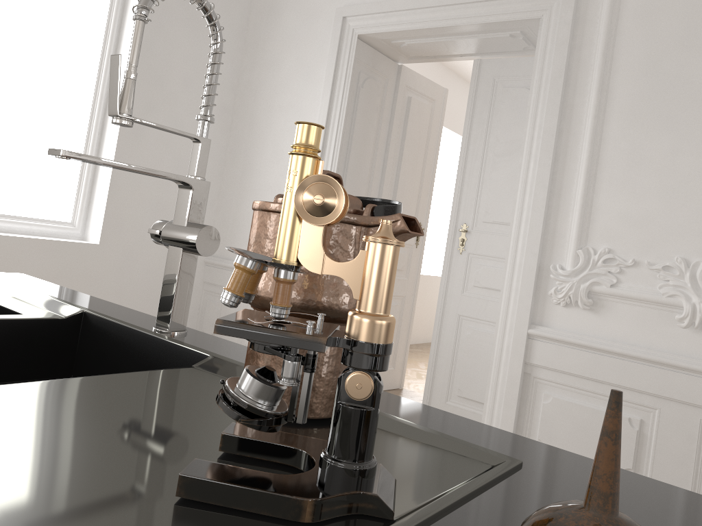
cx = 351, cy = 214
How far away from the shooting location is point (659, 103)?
2.83m

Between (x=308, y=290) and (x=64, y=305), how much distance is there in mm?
680

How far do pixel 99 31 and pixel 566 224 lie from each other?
307cm

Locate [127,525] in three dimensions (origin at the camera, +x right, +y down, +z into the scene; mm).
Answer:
(-143, 200, 390)

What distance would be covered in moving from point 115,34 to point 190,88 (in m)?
0.58

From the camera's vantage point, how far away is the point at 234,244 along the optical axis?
4337 mm

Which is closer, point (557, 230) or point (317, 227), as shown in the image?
point (317, 227)

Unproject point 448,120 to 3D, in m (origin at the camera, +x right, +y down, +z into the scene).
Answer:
(1.16, -1.13, 7.24)

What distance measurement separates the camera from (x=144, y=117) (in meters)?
3.92

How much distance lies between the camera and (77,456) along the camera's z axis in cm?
49

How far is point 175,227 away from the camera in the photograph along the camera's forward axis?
1.03 meters

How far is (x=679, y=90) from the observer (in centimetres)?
279

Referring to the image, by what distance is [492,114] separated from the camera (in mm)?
3928

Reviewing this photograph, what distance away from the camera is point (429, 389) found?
12.9ft

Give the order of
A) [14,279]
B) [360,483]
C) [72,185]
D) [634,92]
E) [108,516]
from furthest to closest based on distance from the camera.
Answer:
[72,185], [634,92], [14,279], [360,483], [108,516]

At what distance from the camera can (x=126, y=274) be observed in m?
3.93

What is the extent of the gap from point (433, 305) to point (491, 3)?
15.3 feet

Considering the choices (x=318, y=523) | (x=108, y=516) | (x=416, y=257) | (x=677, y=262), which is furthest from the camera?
(x=416, y=257)

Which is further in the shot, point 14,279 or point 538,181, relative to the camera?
point 538,181

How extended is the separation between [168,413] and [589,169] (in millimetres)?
2721

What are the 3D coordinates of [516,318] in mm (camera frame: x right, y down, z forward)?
(832, 521, 3045)

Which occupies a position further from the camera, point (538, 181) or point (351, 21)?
point (351, 21)

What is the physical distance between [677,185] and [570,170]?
483 millimetres
